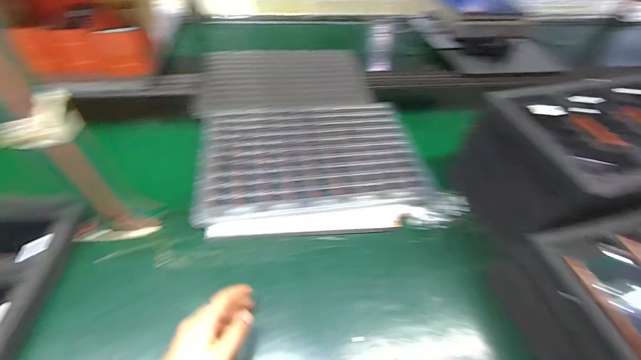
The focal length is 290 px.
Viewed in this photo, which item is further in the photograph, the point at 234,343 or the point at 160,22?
the point at 160,22

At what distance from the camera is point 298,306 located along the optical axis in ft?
1.700

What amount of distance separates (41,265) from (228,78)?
0.632 m

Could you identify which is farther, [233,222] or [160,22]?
[160,22]

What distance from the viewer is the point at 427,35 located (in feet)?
4.178

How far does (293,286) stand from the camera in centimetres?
52.5

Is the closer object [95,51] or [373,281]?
[373,281]

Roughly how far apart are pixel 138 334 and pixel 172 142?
1.845ft

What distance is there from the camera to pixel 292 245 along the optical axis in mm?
531

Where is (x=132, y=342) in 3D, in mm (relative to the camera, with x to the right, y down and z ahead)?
(-289, 251, 444)

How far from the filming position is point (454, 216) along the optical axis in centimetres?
58.6

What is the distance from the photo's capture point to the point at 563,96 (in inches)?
20.15

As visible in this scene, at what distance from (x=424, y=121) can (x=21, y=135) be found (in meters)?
1.302

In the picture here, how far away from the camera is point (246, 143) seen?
2.012 ft

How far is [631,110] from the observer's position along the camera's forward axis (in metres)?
0.504

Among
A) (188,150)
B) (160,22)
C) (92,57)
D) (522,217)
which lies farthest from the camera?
(160,22)

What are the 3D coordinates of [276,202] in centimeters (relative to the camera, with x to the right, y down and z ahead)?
(-8.2, 4.1, 53.2)

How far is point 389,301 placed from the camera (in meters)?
0.491

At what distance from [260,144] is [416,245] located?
376 mm

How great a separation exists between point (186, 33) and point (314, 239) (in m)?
0.983

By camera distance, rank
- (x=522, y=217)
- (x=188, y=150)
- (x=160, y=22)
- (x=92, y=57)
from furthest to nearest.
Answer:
(x=160, y=22) → (x=188, y=150) → (x=92, y=57) → (x=522, y=217)

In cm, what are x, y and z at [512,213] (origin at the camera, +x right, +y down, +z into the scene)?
(38.5, 6.8, 57.5)

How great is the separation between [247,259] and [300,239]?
99 mm
